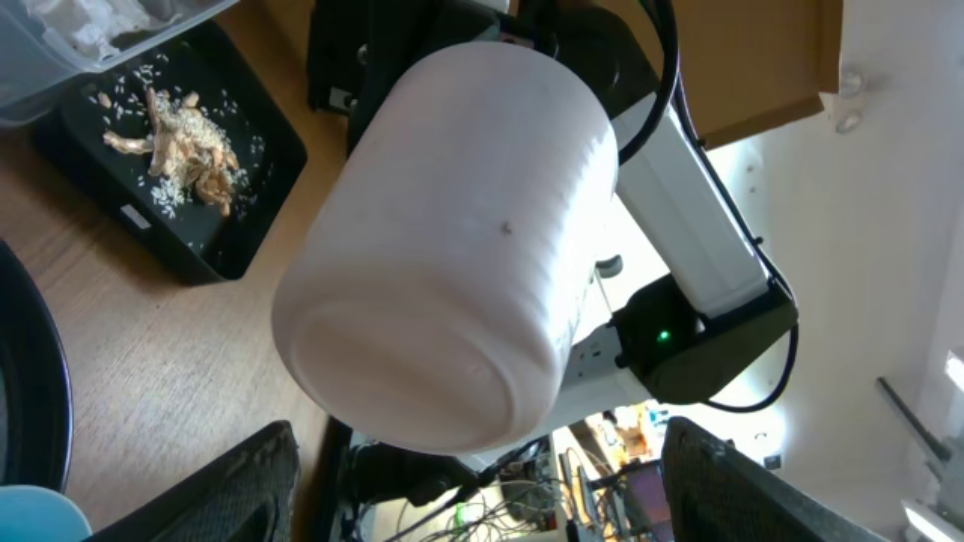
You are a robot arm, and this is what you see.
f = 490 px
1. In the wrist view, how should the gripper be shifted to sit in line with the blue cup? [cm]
20.9 left; 13.5 down
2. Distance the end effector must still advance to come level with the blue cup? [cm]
8.4
